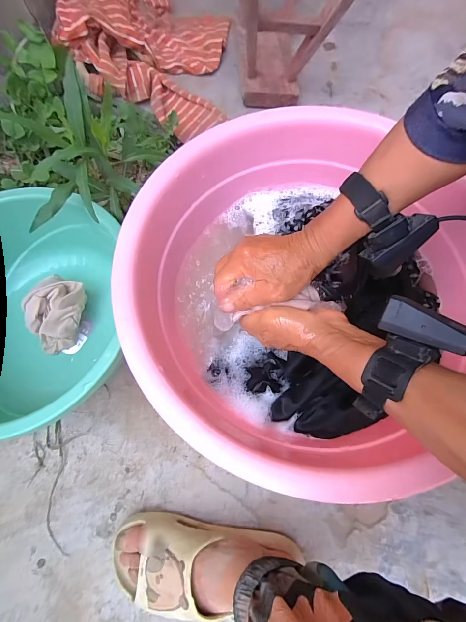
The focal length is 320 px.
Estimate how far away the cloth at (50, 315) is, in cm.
51.3
